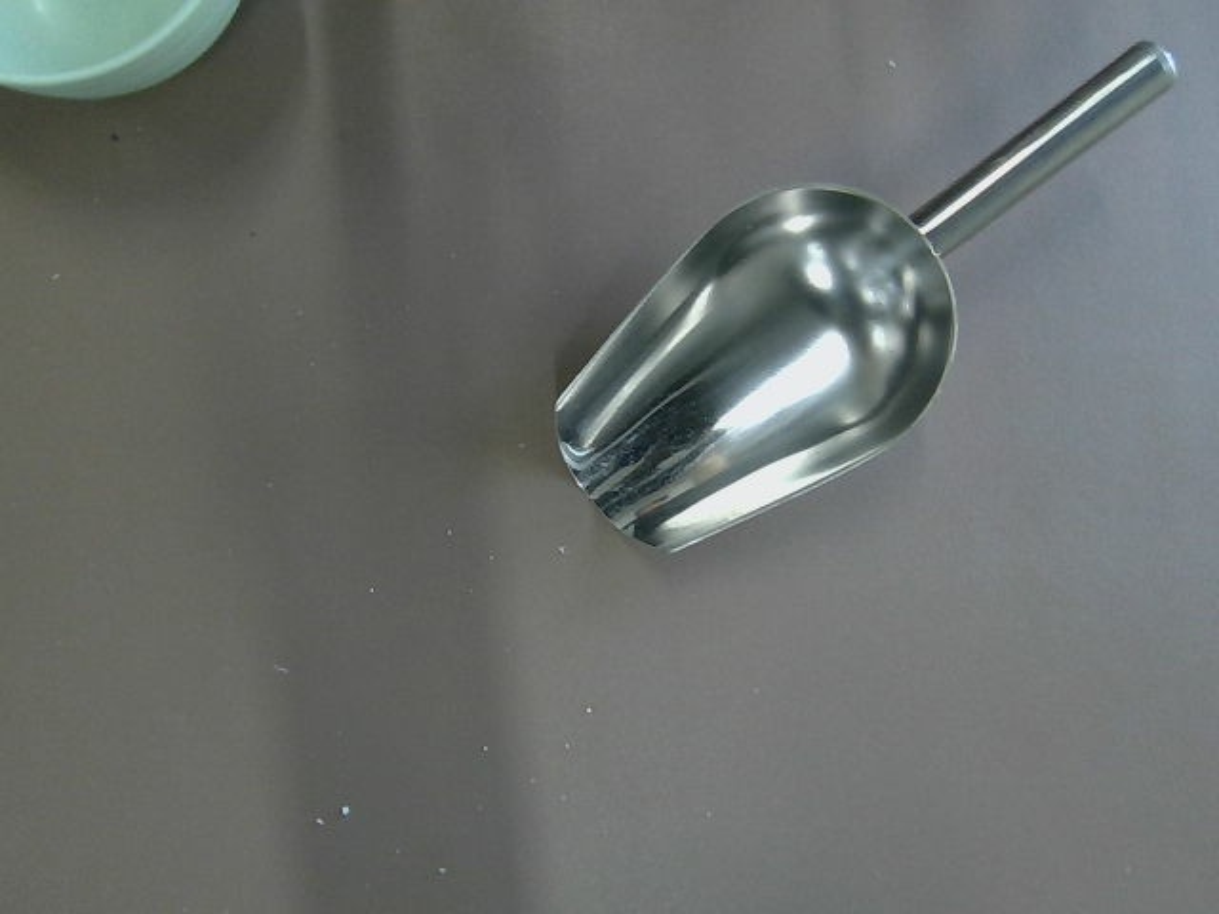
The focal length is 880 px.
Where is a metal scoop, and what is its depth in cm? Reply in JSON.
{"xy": [789, 347], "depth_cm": 31.0}
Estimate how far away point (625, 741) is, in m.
0.34
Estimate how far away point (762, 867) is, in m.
0.34
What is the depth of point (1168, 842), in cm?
33.9
